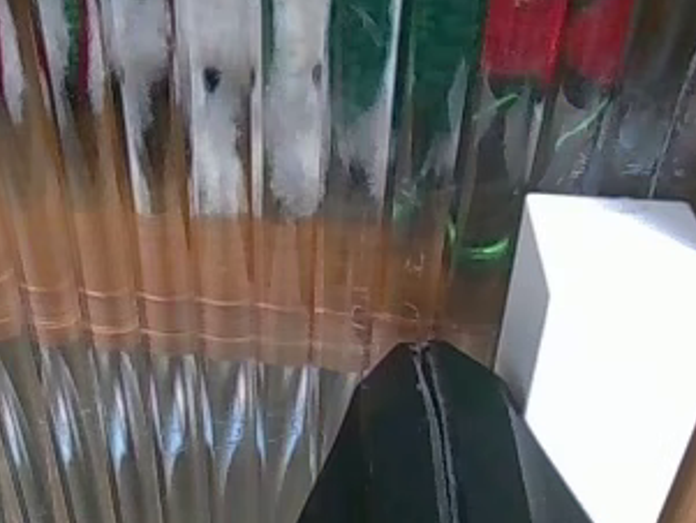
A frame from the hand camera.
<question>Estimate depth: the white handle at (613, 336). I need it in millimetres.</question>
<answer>85</answer>
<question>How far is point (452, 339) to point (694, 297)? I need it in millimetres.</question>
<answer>29</answer>
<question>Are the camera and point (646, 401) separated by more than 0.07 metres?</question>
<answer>Yes</answer>
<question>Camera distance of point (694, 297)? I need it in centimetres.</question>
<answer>8.6</answer>
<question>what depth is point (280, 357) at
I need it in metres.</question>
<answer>0.108</answer>
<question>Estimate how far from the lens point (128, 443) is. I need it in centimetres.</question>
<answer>11.6</answer>
